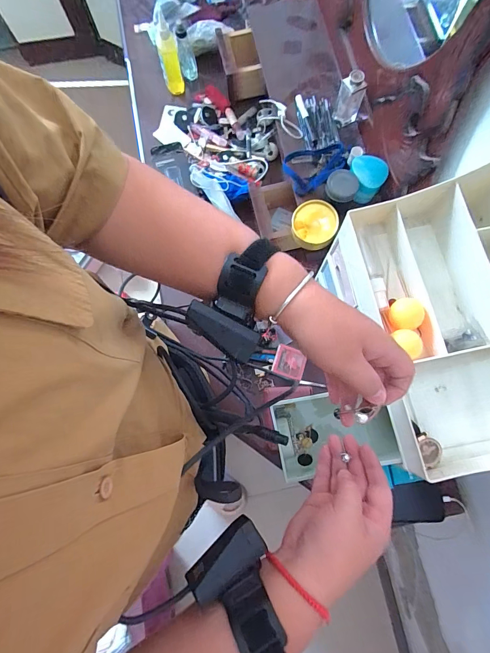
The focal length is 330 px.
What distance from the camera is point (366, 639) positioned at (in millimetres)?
1369

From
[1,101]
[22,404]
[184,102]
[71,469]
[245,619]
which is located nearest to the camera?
[22,404]

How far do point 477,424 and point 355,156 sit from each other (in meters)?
0.493

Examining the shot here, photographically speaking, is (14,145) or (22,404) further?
(14,145)

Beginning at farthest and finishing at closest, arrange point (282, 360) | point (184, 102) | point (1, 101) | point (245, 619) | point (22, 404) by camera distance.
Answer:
point (184, 102)
point (282, 360)
point (245, 619)
point (1, 101)
point (22, 404)

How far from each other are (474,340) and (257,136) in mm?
653

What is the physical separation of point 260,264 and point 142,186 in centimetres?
12.5

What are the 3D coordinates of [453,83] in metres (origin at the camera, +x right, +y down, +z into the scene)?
(0.263, -0.307, 0.418)

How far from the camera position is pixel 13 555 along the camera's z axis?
0.133 m

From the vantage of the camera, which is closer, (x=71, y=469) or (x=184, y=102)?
(x=71, y=469)

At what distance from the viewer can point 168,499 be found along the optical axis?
23.1 cm

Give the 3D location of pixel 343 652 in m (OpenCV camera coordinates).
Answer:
(0.407, 1.348, 1.372)

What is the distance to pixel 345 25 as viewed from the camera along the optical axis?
0.657 metres

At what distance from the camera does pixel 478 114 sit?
0.412 metres

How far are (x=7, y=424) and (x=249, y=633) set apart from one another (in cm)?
25.0

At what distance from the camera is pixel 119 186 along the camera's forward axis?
0.911 ft

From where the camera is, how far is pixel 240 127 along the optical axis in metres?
0.792

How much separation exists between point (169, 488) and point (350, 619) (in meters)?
1.713

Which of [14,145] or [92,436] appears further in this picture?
[14,145]

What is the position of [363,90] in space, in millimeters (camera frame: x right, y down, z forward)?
(223, -443, 623)

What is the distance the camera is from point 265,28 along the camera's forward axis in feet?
2.561

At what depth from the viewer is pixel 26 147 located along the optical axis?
22.1cm

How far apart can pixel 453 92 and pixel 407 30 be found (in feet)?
2.021
